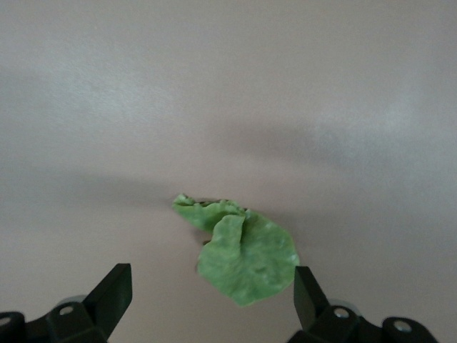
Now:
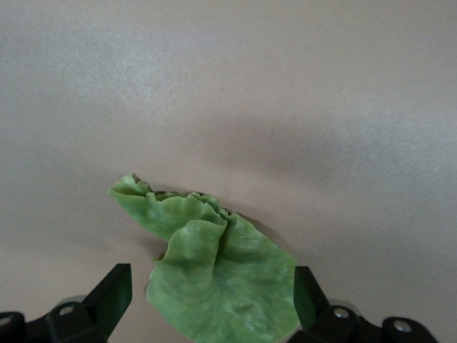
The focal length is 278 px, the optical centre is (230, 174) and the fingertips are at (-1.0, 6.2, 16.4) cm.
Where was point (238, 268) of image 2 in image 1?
[255, 243]
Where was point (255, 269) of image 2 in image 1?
[266, 243]
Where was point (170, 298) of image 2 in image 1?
[214, 268]
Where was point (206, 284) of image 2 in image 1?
[236, 256]
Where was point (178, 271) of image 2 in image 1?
[217, 251]
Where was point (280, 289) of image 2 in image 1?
[283, 253]
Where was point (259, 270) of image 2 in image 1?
[268, 243]
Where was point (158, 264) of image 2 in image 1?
[203, 248]
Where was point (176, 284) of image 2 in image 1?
[217, 259]
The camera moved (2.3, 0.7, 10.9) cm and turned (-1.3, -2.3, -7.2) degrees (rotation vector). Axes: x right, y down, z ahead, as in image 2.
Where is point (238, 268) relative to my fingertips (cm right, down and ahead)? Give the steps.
Same point in image 1: (255, 243)
Lens distortion: small
Without the rotation = (255, 243) rotated by (1.3, 2.3, 7.2) degrees = (258, 240)
Disparity in y = 240 − 268 = -28 px
Pixels from centre = 240 − 174 = 66 px
Depth = (focal length × move down − pixels from centre × move ahead) ÷ disparity = (278 × 0.7 − 66 × 10.9) ÷ (-28) = (194.6 − 719.4) ÷ (-28) = -524.8 ÷ (-28) = 18.7 cm
Right of the camera = (x − centre x) × depth ÷ focal length = (238 − 230) × 18.7 ÷ 278 = 0.5 cm
Down from the camera = (y − centre y) × depth ÷ focal length = (268 − 174) × 18.7 ÷ 278 = 6.3 cm
Offset = (right, down, depth) − fingertips = (0.5, 6.3, 18.7) − (-1.0, 6.2, 16.4) = (1.5, 0.1, 2.3) cm
Would closing now pinch that exact spot? no
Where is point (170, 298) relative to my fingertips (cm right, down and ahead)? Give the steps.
Same point in image 1: (214, 268)
Lens distortion: small
Without the rotation = (214, 268) rotated by (1.3, 2.3, 7.2) degrees = (214, 259)
Disparity in x = 214 − 170 = 44 px
Pixels from centre = 214 − 230 = -16 px
Depth = (focal length × move right − pixels from centre × move ahead) ÷ disparity = (278 × 2.3 − (-16) × 10.9) ÷ 44 = (639.4 − (-174.4)) ÷ 44 = 813.8 ÷ 44 = 18.5 cm
Right of the camera = (x − centre x) × depth ÷ focal length = (170 − 230) × 18.5 ÷ 278 = -4.0 cm
Down from the camera = (y − centre y) × depth ÷ focal length = (298 − 174) × 18.5 ÷ 278 = 8.3 cm
Offset = (right, down, depth) − fingertips = (-4.0, 8.3, 18.5) − (-1.0, 6.2, 16.4) = (-3.0, 2.1, 2.1) cm
Would closing now pinch that exact spot? no
